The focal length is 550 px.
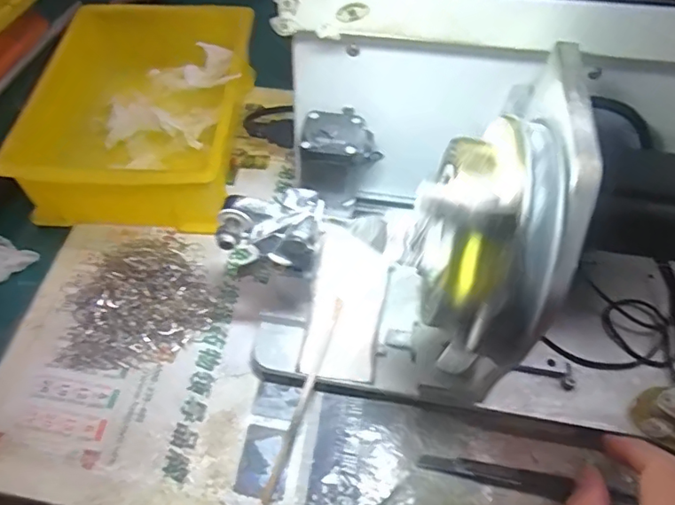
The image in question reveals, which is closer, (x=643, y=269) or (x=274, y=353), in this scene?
(x=274, y=353)

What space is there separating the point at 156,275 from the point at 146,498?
0.166 m

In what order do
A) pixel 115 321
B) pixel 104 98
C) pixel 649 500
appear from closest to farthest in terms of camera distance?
pixel 649 500 < pixel 115 321 < pixel 104 98

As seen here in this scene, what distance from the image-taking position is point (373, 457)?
361mm

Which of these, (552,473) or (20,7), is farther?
(20,7)

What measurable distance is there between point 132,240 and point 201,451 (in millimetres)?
192

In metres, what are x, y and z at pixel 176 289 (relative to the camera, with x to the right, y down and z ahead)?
(-0.129, 0.029, 0.423)

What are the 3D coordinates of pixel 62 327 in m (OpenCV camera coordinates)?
(-0.212, 0.058, 0.403)

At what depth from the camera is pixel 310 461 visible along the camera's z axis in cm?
35.8

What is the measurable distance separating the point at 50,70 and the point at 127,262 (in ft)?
0.659

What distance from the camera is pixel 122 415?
1.201 feet

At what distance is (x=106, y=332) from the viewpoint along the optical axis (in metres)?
0.398

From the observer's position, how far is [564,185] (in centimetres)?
23.4

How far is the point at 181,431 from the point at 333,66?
0.270 metres

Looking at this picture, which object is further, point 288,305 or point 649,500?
point 288,305

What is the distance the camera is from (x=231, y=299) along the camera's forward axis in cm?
43.0

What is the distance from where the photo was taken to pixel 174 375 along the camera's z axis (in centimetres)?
38.7

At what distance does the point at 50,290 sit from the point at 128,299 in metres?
0.069

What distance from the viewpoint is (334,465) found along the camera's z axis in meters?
0.357

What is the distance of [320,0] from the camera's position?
11.94 inches

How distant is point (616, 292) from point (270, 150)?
0.319m

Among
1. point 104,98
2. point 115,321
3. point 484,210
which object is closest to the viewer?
point 484,210

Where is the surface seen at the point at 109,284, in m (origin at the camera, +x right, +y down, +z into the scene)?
(-0.180, 0.026, 0.416)
